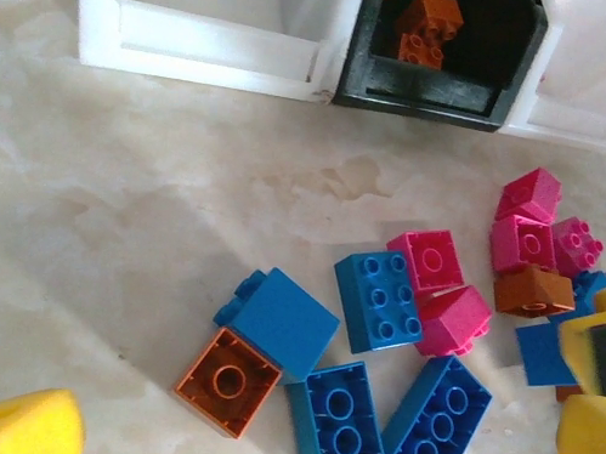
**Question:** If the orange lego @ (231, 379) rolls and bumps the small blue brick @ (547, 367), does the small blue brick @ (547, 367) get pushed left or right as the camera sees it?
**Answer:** right

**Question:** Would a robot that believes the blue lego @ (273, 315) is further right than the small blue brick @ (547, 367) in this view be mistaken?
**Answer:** yes

